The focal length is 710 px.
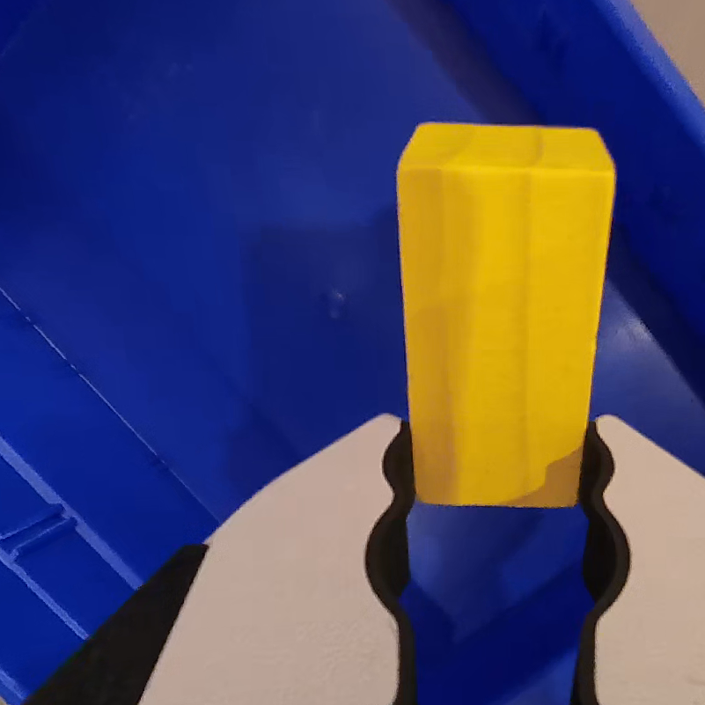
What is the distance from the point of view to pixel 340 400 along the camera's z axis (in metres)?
0.266

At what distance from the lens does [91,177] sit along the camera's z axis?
11.12 inches

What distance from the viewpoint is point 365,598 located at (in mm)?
83

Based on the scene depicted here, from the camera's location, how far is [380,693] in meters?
0.070

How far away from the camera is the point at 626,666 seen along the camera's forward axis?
2.67 inches

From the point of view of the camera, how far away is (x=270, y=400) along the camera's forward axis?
0.273m

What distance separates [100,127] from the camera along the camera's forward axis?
0.915 ft

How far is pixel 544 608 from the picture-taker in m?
0.237
